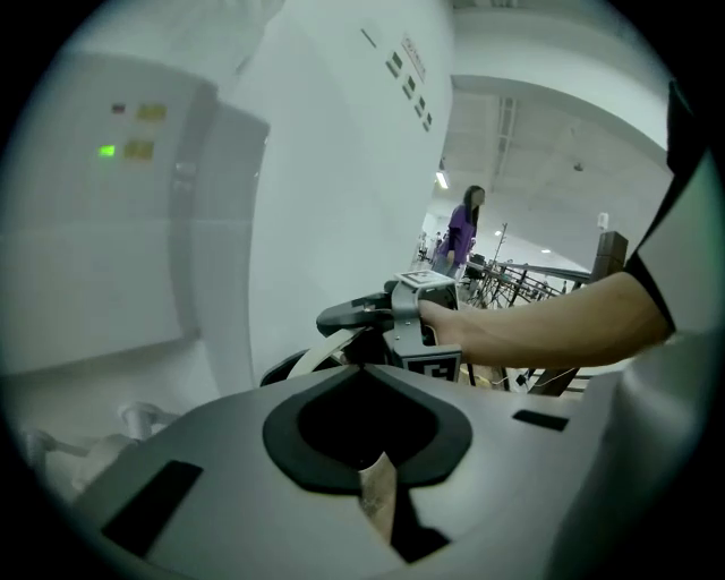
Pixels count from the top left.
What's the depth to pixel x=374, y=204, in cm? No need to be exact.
~57 cm
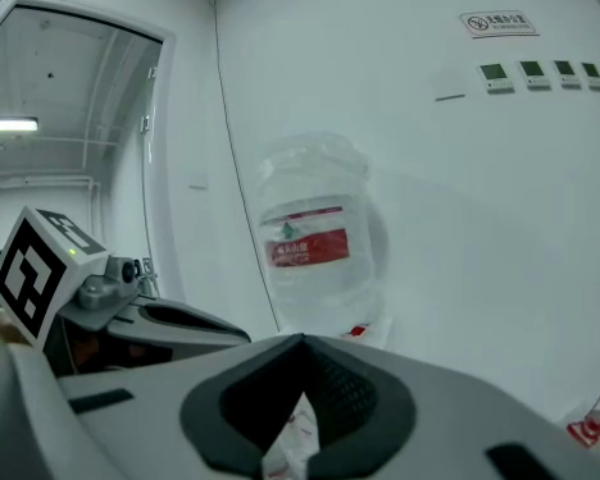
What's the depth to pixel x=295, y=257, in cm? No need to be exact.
~37 cm
